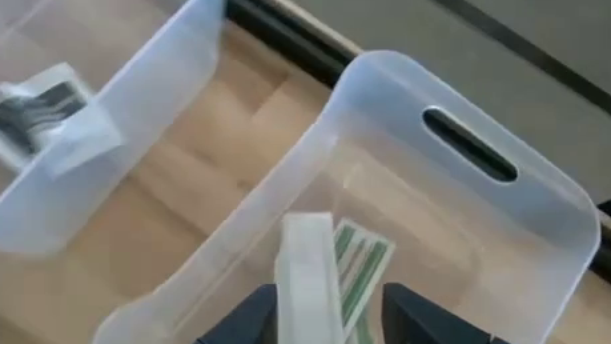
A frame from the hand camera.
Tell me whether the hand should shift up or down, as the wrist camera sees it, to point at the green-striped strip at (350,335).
Down.
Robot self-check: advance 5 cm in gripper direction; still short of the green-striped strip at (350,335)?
Yes.
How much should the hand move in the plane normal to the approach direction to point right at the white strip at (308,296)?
Left: 0.5 cm, down: 5.9 cm.
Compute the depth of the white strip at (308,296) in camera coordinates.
23.4 cm.
